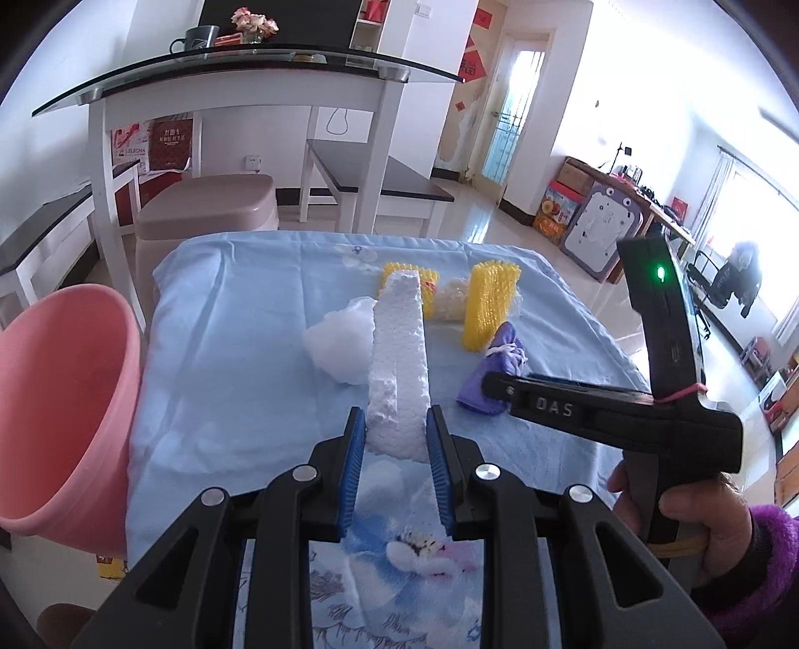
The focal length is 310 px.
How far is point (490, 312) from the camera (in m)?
0.258
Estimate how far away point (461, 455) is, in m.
0.089
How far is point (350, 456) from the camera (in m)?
0.091
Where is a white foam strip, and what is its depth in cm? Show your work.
Position in the image: (400, 360)
Edge pixels: (370, 364), (427, 367)
Apparent size = √((427 - 370)² + (367 - 364)²) = 57 px
Real size ≈ 2.7 cm
Distance from the camera = focal length · real size / apparent size = 310 · 2.7 / 57 = 14.7 cm
